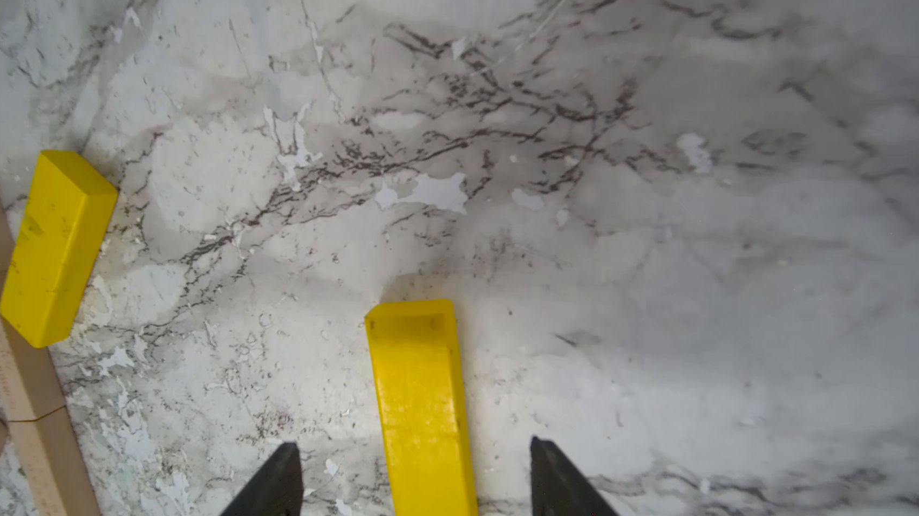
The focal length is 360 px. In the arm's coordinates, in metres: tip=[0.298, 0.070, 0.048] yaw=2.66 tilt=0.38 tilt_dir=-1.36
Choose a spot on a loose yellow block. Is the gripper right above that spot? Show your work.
Loose yellow block: at (423, 431)
Spot straight below the gripper: (430, 401)
Offset right in the image: about -0.002 m
Offset up in the image: about -0.011 m
Image right, in the arm's axes = (cos(yaw), sin(yaw)) = (cos(2.66), sin(2.66)) = (-0.886, 0.463)
Image up, in the arm's axes = (-sin(yaw), cos(yaw)) = (-0.463, -0.886)
Move = offset right * image right + offset up * image up = -0.002 * (-0.886, 0.463) + (-0.011) * (-0.463, -0.886) = (0.007, 0.009) m
New position = tip + move = (0.298, 0.070) + (0.007, 0.009) = (0.305, 0.079) m
Length of the move = sqrt(0.007^2 + 0.009^2) = 0.011 m
Lined up (within 0.02 m)? 0.011 < 0.02, so yes
